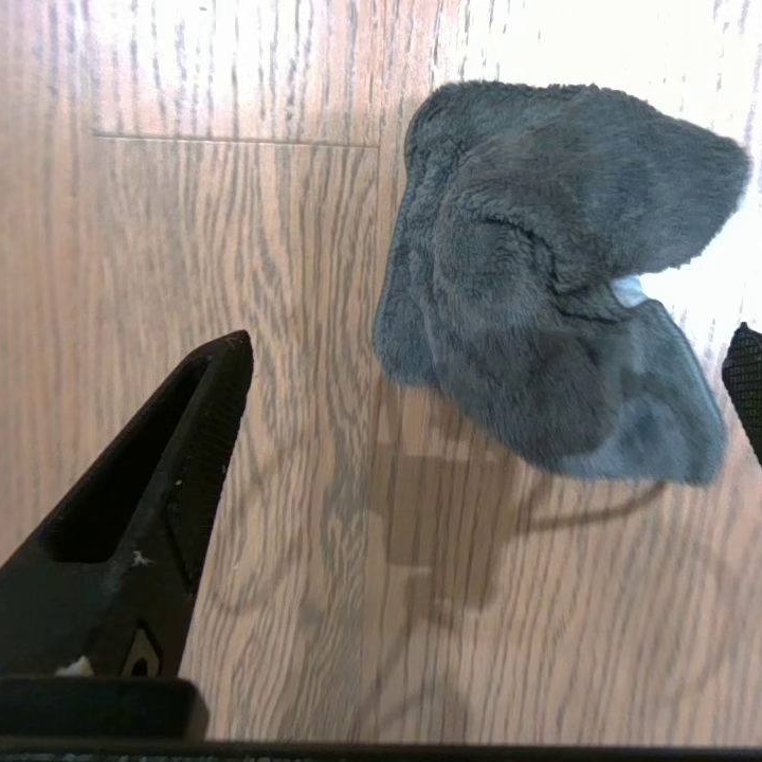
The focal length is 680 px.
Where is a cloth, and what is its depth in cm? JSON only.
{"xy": [542, 264], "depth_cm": 22.2}
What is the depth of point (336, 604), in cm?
32.6
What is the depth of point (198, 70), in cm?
28.4
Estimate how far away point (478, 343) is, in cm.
22.8
